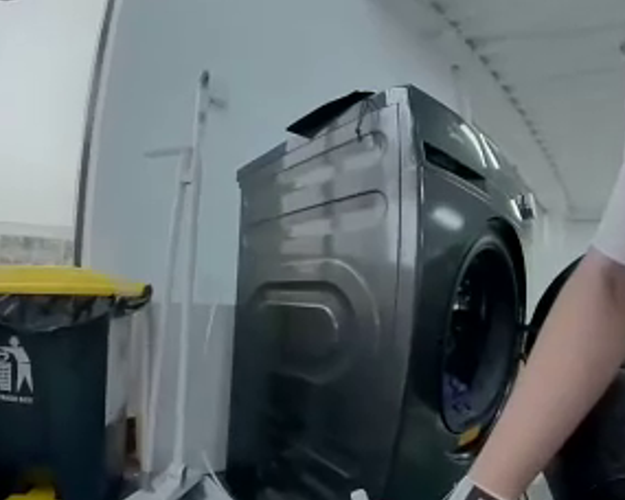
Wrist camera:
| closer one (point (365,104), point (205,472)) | point (365,104) |
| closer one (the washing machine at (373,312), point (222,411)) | the washing machine at (373,312) |
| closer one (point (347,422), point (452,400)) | point (347,422) |
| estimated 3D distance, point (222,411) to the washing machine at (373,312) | 52.5cm |
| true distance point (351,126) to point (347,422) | 47.5cm |
